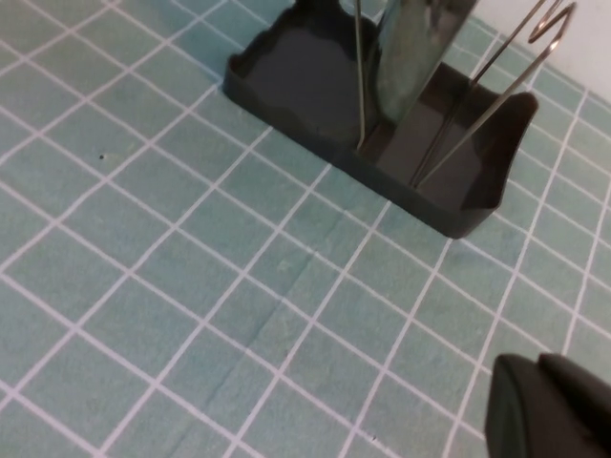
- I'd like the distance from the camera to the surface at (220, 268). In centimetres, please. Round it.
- approximately 33 centimetres
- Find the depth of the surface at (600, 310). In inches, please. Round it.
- approximately 16 inches
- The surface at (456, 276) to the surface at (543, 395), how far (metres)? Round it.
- approximately 0.29 metres
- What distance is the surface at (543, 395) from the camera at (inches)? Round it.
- approximately 4 inches
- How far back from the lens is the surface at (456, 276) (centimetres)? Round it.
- approximately 38 centimetres
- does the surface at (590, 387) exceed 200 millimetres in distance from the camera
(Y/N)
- N
